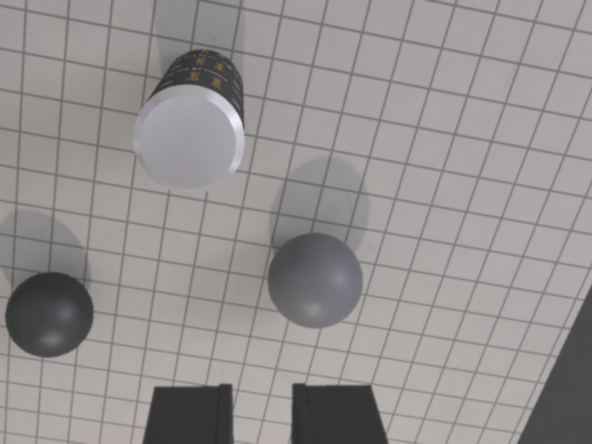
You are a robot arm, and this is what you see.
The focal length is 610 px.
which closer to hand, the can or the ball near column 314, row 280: The can.
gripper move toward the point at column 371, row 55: Right by 8.0 centimeters, then up by 2.1 centimeters, then forward by 32.6 centimeters.
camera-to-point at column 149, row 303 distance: 47.3 centimeters.
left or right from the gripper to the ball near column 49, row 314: Left.
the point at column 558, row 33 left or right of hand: Right.
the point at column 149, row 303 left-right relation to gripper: Left.
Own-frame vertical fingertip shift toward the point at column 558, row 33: Up.
